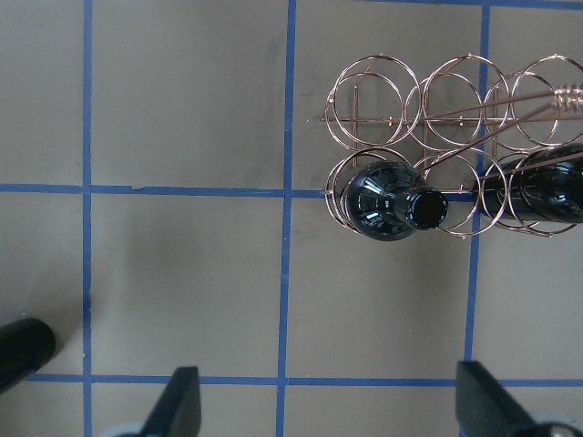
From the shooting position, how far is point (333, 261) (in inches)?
20.83

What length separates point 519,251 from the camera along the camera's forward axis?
0.54m

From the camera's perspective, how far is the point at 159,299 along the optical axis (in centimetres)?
52.6

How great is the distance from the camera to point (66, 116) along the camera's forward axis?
0.51 m

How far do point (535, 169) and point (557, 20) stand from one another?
254mm

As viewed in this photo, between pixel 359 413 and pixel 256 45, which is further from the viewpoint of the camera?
pixel 359 413

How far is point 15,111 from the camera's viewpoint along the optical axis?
50.5 centimetres

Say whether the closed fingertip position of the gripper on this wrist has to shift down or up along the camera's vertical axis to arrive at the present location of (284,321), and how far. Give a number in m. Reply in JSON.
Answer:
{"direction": "down", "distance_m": 0.074}

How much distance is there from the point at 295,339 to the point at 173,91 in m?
0.34

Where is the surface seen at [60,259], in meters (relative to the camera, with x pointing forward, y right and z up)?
(0.519, -0.292, -0.055)

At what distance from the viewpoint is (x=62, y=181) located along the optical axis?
51.3 centimetres

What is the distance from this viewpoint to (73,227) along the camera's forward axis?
0.52 m

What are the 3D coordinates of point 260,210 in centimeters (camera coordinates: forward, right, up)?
(52.2, -4.4, 0.6)

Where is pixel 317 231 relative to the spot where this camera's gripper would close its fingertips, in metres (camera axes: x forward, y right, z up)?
(0.366, 0.015, 0.040)

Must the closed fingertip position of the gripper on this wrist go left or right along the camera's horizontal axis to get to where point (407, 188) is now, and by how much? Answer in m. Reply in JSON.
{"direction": "right", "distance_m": 0.070}

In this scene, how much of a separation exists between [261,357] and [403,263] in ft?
0.70

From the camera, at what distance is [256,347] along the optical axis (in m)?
0.53

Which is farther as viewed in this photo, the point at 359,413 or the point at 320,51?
the point at 359,413

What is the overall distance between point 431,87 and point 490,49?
86 mm

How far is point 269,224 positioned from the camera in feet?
1.72

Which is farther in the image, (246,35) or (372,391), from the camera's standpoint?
(372,391)

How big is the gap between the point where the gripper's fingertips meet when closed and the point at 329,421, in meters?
0.44

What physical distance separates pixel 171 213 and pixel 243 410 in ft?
0.88

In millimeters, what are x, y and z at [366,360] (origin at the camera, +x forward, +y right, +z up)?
(539, 89, -186)

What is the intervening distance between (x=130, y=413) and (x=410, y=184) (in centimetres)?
45.5
